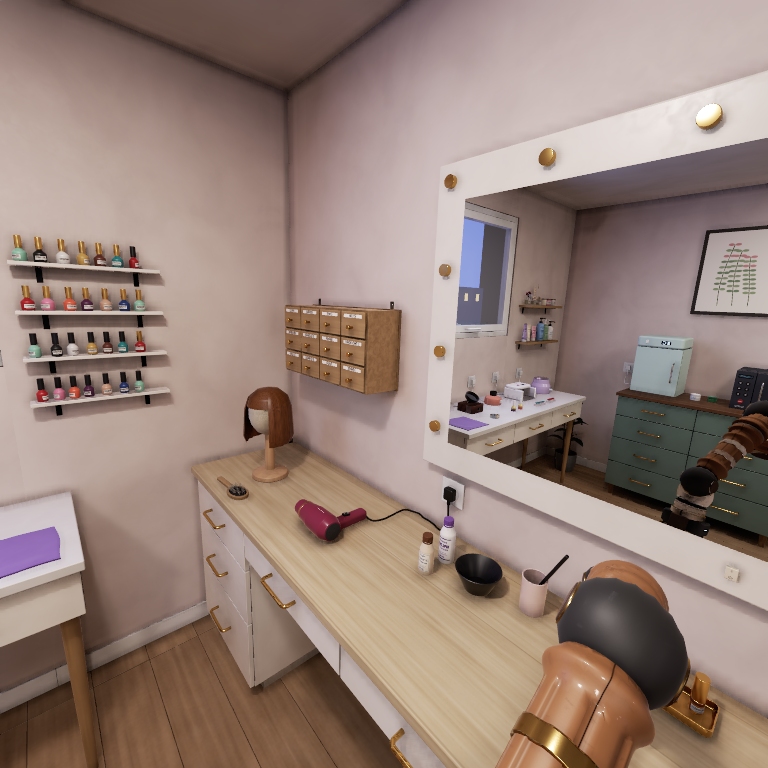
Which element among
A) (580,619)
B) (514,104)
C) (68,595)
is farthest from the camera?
(68,595)

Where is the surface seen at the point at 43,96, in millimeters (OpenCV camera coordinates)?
(-1048, -885, 1203)

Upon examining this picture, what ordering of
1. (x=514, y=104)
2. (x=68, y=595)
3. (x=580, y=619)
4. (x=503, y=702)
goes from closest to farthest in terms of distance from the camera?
(x=580, y=619), (x=503, y=702), (x=514, y=104), (x=68, y=595)

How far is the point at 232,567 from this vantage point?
1458mm

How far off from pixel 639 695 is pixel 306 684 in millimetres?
1675

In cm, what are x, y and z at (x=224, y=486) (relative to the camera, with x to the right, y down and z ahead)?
(-61.3, 39.4, 150.2)

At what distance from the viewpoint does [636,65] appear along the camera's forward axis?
2.468 ft

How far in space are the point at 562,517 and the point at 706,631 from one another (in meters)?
0.315

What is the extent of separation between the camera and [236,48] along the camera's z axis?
139.4 centimetres

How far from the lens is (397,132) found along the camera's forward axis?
1233mm

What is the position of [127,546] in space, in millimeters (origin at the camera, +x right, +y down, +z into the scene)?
(-1044, 661, 1590)

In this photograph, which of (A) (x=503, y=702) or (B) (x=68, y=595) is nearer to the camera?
(A) (x=503, y=702)

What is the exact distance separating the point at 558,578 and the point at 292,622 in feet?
3.498

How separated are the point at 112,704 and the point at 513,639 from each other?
5.094 feet

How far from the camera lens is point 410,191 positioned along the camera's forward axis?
1.221 meters

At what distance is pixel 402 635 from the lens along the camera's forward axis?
863 millimetres

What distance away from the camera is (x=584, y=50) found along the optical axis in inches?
32.12

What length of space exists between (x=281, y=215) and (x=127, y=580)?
5.537 feet

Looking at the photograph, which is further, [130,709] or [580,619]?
[130,709]

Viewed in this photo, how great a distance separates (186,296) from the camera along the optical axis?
1.567m

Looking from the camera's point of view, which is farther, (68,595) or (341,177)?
(341,177)

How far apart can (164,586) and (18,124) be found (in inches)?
69.43

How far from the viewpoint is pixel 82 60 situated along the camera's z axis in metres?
1.245
